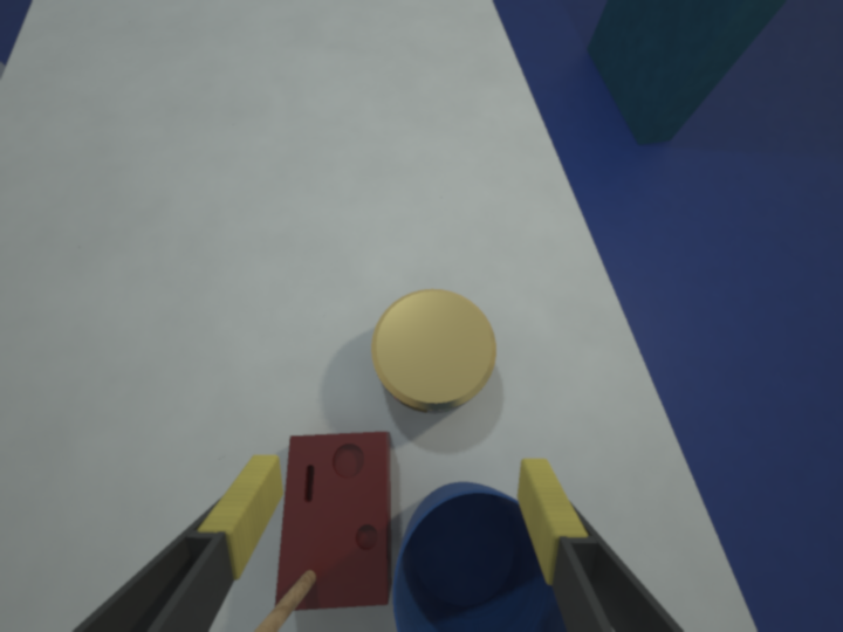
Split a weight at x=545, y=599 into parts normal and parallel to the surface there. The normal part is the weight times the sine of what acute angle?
2°

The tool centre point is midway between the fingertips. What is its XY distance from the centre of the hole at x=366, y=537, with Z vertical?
2 inches

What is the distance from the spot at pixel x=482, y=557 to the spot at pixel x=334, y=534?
4 inches

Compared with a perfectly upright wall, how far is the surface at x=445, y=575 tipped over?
90°

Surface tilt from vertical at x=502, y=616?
5°

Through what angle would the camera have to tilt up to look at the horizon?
69°

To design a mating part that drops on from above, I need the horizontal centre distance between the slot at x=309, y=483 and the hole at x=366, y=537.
2 inches

